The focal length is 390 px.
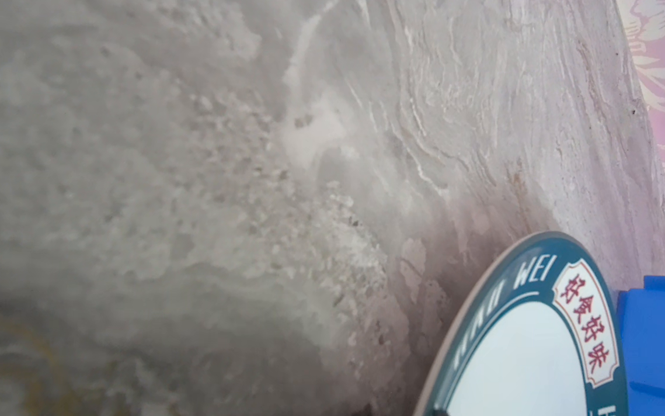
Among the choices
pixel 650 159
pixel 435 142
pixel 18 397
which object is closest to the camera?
pixel 18 397

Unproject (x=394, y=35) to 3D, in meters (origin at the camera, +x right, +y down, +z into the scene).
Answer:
(0.019, -0.046, 0.111)

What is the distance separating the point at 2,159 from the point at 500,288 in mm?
107

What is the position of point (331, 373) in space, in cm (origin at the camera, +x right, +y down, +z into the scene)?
(0.1, 3.6, 9.5)

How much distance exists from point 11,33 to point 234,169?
3.5 centimetres

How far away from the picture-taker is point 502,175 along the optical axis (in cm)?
14.6

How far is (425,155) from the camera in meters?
0.118

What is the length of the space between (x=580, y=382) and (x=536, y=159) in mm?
94

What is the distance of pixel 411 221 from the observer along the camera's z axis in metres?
0.113

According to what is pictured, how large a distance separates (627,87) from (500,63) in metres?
0.195

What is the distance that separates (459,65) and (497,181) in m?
0.044

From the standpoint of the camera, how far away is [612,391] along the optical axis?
0.165 m

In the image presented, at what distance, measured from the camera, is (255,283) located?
0.277 ft

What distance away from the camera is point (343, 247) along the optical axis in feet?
0.321

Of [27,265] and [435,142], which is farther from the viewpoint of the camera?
[435,142]

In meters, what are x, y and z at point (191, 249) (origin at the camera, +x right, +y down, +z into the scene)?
(-0.025, 0.007, 0.077)

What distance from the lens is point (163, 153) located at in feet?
0.246

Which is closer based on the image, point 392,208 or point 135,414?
point 135,414

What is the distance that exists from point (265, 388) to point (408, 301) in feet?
0.147

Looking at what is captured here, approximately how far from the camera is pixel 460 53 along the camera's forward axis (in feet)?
0.428

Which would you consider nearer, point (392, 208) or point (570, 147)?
point (392, 208)

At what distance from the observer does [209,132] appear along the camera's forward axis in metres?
0.080

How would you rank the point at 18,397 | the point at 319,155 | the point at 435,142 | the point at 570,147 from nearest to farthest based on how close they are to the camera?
the point at 18,397 → the point at 319,155 → the point at 435,142 → the point at 570,147
